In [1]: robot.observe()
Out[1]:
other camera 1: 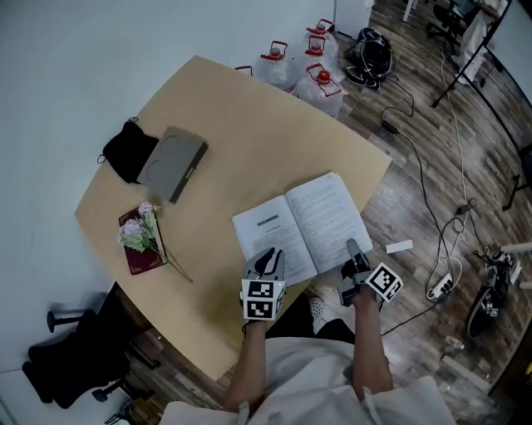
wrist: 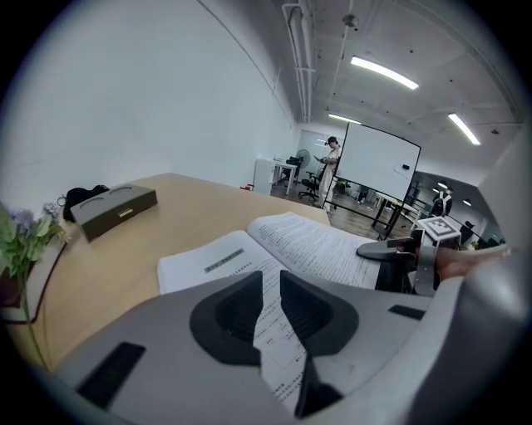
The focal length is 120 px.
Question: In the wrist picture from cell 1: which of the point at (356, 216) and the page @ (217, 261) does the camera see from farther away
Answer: the point at (356, 216)

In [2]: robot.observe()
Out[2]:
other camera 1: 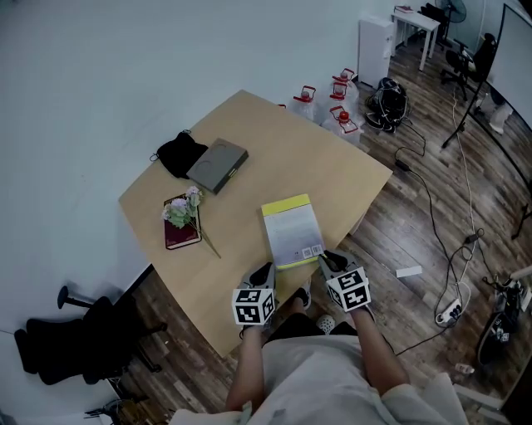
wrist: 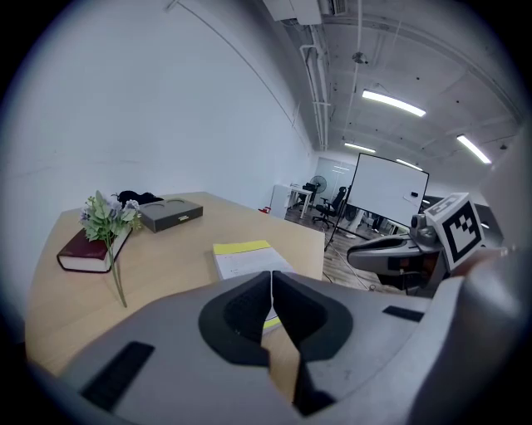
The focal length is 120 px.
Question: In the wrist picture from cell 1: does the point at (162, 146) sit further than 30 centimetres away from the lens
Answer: yep

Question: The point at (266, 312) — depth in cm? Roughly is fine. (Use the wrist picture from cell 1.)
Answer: around 13 centimetres

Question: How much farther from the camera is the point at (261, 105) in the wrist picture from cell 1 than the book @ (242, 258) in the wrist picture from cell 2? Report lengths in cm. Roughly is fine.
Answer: 132 centimetres

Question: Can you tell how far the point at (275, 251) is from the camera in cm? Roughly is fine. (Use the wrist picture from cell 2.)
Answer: around 39 centimetres

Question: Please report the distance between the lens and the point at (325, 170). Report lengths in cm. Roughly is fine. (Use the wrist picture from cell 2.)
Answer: around 481 centimetres

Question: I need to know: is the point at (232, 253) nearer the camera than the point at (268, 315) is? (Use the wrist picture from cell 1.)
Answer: nope

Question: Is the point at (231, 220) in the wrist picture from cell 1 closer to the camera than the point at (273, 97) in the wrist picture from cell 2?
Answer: yep

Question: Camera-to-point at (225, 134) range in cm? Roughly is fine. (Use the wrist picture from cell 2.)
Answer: around 104 centimetres

